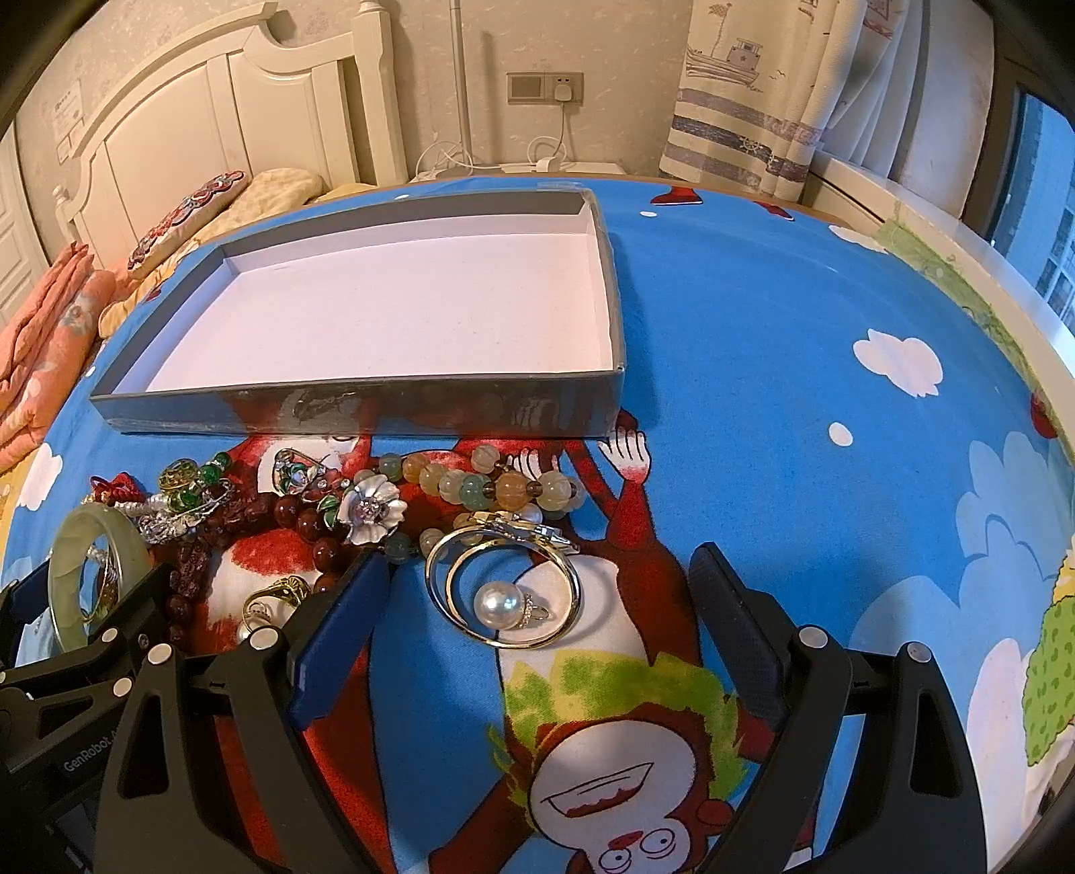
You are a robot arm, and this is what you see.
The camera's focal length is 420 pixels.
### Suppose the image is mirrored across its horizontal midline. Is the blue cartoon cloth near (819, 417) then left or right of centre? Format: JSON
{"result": "right"}

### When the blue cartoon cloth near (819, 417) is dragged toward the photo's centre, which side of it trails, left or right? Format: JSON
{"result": "right"}

